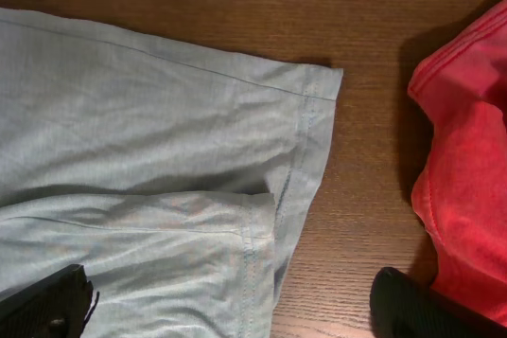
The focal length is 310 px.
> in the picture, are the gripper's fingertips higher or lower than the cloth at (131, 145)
In the picture, the gripper's fingertips appear lower than the cloth at (131, 145).
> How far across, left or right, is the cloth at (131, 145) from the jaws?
Looks like 6.7 cm to the left.
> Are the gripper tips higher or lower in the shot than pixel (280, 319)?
In the shot, the gripper tips appear higher than pixel (280, 319).
